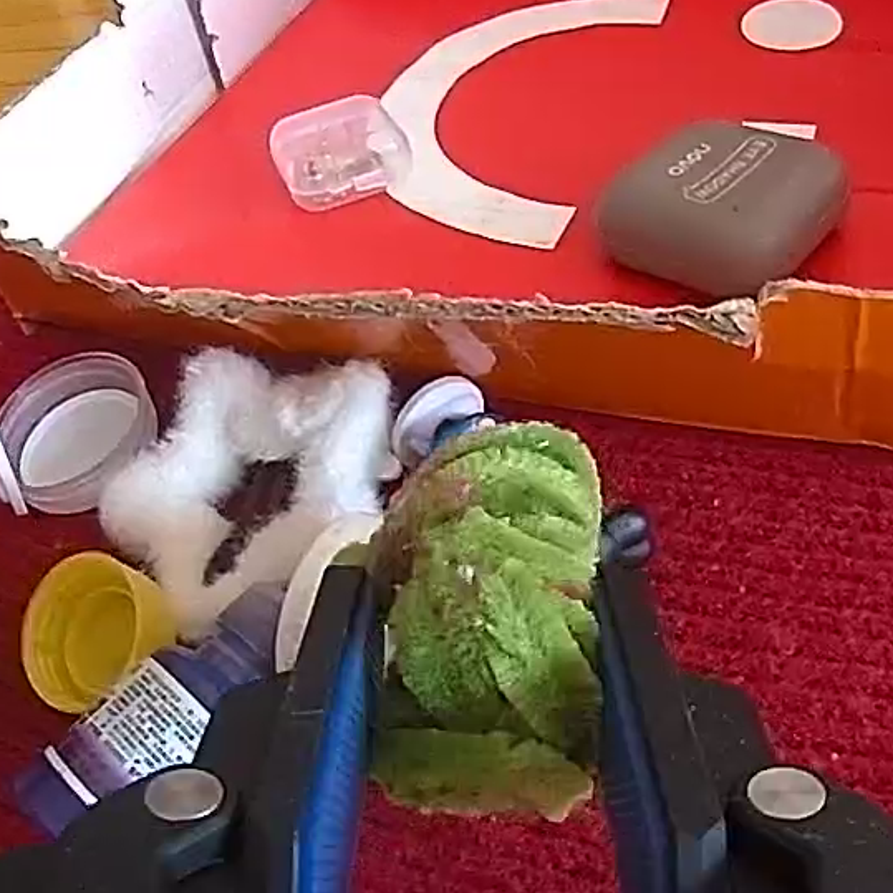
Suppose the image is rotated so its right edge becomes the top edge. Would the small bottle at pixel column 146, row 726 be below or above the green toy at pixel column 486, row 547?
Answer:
Below
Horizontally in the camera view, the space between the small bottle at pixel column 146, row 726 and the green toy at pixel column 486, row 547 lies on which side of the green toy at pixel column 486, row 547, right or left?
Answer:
Left
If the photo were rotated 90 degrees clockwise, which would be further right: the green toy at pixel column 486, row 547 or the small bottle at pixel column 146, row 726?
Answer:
The green toy
